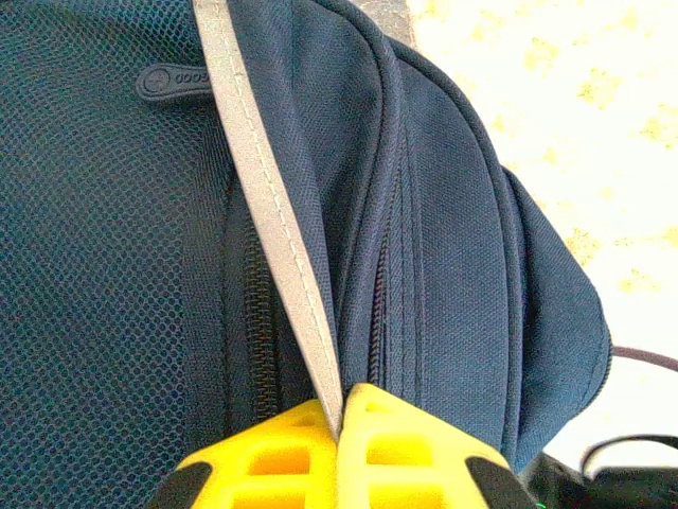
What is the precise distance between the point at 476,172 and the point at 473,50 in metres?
0.628

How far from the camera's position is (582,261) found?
616 millimetres

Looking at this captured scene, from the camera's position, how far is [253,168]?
7.9 cm

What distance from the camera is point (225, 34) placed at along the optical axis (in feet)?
0.290

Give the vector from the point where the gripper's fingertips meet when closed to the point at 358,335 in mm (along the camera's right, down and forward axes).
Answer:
(4, -17, 0)

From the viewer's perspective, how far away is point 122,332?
0.106m

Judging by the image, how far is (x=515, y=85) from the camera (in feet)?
2.050

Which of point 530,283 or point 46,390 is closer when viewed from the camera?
point 46,390

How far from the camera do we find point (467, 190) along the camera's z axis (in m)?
0.128

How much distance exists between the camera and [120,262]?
111 mm

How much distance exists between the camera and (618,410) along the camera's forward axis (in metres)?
0.631

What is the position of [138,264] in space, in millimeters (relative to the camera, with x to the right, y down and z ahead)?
(-52, 2, 111)

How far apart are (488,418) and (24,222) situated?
0.138 m

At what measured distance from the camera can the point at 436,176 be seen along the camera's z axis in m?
0.126

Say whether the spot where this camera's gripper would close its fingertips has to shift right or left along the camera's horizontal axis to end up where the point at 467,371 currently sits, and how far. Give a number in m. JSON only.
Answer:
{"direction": "right", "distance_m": 0.036}

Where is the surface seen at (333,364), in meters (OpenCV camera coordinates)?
(0.000, 0.021, 0.079)

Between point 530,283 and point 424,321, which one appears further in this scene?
point 530,283

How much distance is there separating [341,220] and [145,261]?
0.054 meters

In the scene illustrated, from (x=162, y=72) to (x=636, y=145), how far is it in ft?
2.032

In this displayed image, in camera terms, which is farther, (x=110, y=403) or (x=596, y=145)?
(x=596, y=145)

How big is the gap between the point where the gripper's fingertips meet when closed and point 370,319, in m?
0.022

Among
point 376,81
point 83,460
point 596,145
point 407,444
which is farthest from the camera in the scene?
point 596,145

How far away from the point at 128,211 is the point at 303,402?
0.070 metres

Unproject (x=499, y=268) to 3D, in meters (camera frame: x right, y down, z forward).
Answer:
(0.050, 0.004, 0.125)

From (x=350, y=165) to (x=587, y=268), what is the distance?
0.625 meters

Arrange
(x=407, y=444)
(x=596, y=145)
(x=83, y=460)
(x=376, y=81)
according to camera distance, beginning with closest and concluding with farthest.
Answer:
1. (x=407, y=444)
2. (x=83, y=460)
3. (x=376, y=81)
4. (x=596, y=145)

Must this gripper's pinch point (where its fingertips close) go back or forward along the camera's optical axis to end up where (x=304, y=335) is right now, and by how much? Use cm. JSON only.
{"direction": "back", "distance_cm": 1.9}
